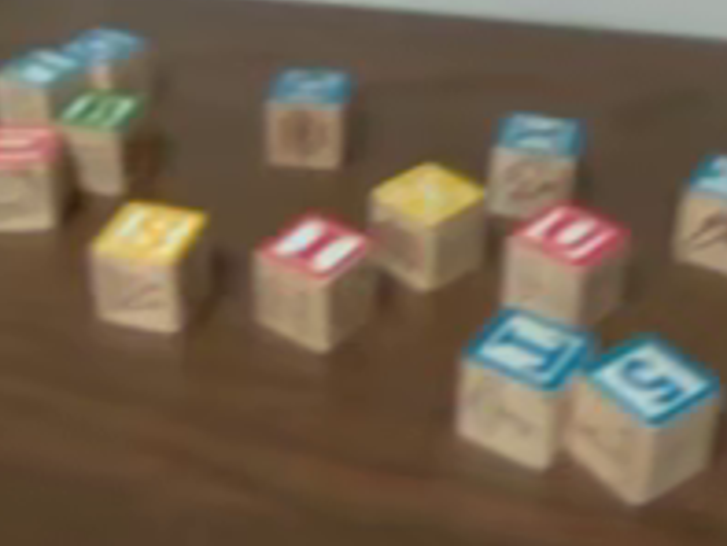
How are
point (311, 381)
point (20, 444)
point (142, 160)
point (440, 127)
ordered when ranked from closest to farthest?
point (20, 444)
point (311, 381)
point (142, 160)
point (440, 127)

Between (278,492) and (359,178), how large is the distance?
174 mm

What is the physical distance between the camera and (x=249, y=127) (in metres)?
0.527

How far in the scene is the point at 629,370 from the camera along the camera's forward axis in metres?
0.351

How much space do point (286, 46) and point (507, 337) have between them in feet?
0.920

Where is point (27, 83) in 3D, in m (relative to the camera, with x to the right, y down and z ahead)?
(-0.140, -0.080, 0.493)

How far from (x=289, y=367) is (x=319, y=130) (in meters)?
0.125

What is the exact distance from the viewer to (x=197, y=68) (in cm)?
57.1

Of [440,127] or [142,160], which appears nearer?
[142,160]

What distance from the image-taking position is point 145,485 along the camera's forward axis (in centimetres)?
35.5

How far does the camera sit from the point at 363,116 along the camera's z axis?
1.751ft

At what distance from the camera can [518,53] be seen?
58.9cm

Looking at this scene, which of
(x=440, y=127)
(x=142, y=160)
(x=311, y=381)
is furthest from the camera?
(x=440, y=127)

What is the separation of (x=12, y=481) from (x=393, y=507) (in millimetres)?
110

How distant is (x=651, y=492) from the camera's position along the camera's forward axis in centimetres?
34.9

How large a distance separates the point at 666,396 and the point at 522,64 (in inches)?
10.68

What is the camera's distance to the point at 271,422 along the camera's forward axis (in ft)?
1.235

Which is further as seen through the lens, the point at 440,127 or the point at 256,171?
the point at 440,127

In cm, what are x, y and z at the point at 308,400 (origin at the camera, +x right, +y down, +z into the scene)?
(-1.8, 3.9, 38.4)

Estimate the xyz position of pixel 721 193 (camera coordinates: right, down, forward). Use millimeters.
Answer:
(127, -29, 427)

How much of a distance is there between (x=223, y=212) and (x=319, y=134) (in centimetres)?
5.2

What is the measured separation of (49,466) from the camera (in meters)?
0.360
